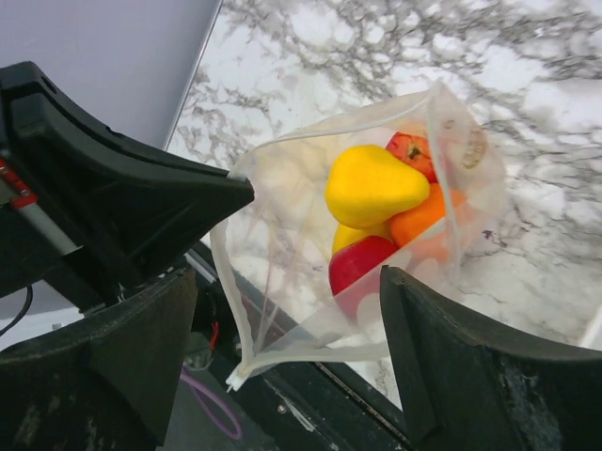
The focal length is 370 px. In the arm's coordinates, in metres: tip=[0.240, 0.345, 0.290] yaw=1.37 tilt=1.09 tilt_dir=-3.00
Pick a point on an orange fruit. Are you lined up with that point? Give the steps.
Orange fruit: pixel (410, 223)
Going straight down, the gripper lands at: (447, 271)
Offset right in the image ≈ -0.009 m
Offset up in the image ≈ 0.042 m
Image right, in the arm's axes = (cos(yaw), sin(yaw)) = (cos(1.37), sin(1.37)) = (0.199, 0.980)
Image up, in the arm's axes = (-sin(yaw), cos(yaw)) = (-0.980, 0.199)
Move = offset right · image right + offset up · image up = -0.009 · (0.199, 0.980) + 0.042 · (-0.980, 0.199) = (-0.043, 0.000) m
New position = tip + move = (0.240, 0.345) + (-0.043, 0.000) = (0.197, 0.345) m
Length of the move = √((-0.043)² + 0.000²) = 0.043 m
Lined up (within 0.02 m)? 0.043 ≥ 0.02, so no
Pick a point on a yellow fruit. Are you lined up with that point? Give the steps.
Yellow fruit: pixel (372, 187)
Going straight down, the gripper lands at: (447, 271)
Offset right in the image ≈ -0.030 m
Offset up in the image ≈ 0.071 m
Image right, in the arm's axes = (cos(yaw), sin(yaw)) = (cos(1.37), sin(1.37)) = (0.199, 0.980)
Image up, in the arm's axes = (-sin(yaw), cos(yaw)) = (-0.980, 0.199)
Move = offset right · image right + offset up · image up = -0.030 · (0.199, 0.980) + 0.071 · (-0.980, 0.199) = (-0.076, -0.015) m
New position = tip + move = (0.240, 0.345) + (-0.076, -0.015) = (0.164, 0.330) m
Length of the move = √((-0.076)² + (-0.015)²) = 0.077 m
Lined up (within 0.02 m)? 0.077 ≥ 0.02, so no
